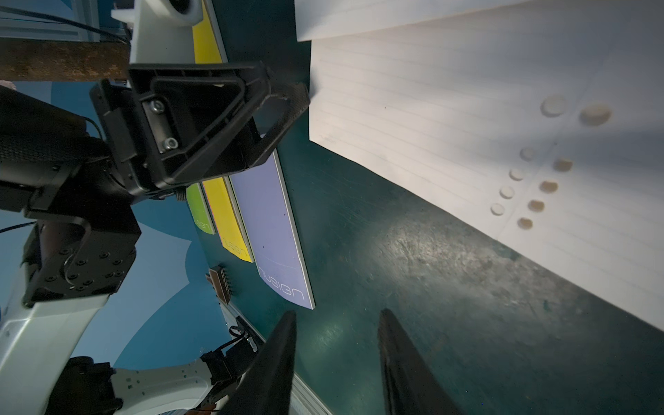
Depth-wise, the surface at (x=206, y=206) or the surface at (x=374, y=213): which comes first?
surface at (x=374, y=213)
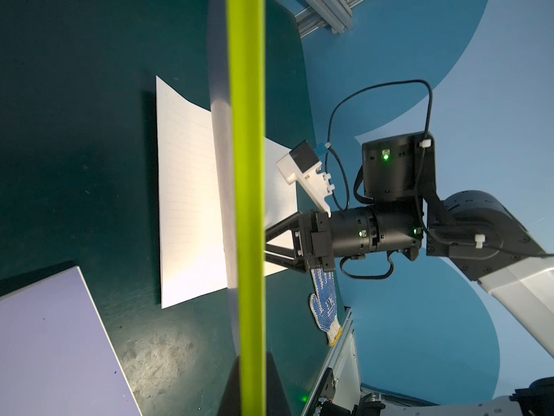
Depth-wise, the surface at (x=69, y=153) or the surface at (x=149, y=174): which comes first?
surface at (x=69, y=153)
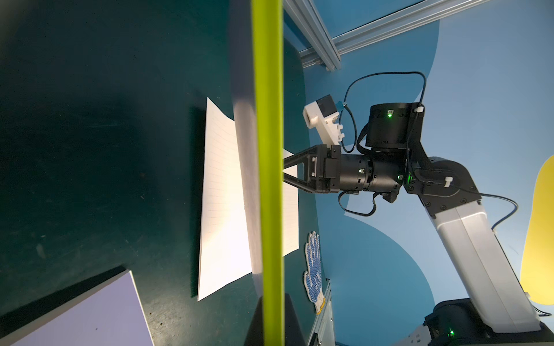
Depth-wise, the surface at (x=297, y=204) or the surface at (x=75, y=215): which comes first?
surface at (x=75, y=215)
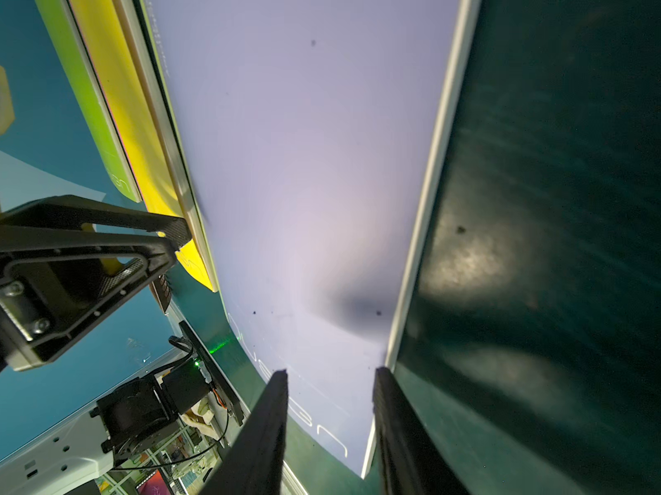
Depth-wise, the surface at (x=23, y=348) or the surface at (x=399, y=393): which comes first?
surface at (x=399, y=393)
